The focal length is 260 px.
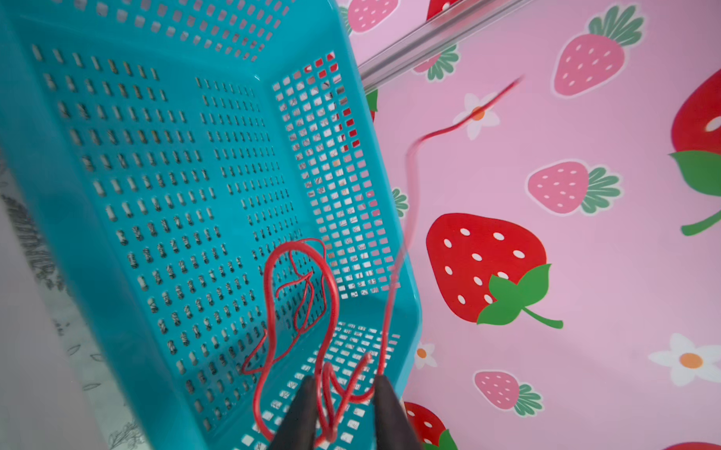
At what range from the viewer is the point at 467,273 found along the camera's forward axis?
1.437ft

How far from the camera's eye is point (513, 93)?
0.383 meters

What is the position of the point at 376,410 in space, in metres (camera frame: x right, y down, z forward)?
(0.005, 0.053, 0.078)

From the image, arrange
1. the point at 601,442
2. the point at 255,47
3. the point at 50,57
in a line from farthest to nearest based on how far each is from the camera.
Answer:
the point at 601,442 → the point at 255,47 → the point at 50,57

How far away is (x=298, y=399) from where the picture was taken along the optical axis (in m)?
0.076

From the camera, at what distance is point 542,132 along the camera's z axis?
1.222 feet

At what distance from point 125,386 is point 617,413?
1.827 feet

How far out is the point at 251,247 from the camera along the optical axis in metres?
0.236

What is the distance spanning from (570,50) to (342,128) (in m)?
0.305

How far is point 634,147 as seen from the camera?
33.5 cm

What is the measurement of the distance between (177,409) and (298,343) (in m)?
0.187

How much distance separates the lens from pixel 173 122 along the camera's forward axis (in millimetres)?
199

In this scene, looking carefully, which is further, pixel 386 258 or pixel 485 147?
pixel 485 147

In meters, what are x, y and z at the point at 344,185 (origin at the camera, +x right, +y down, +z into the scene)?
(-0.019, -0.040, 0.295)

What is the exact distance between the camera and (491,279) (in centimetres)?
42.2

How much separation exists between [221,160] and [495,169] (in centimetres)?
36.7

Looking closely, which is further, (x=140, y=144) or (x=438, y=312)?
(x=438, y=312)

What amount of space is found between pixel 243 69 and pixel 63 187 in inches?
9.57

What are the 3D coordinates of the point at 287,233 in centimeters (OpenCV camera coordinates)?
(-8.0, 1.0, 28.0)

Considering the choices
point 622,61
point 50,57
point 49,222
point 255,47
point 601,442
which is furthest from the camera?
point 601,442

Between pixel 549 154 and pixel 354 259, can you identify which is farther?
pixel 549 154

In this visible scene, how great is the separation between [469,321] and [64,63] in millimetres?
522

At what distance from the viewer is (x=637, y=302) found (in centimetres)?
34.8
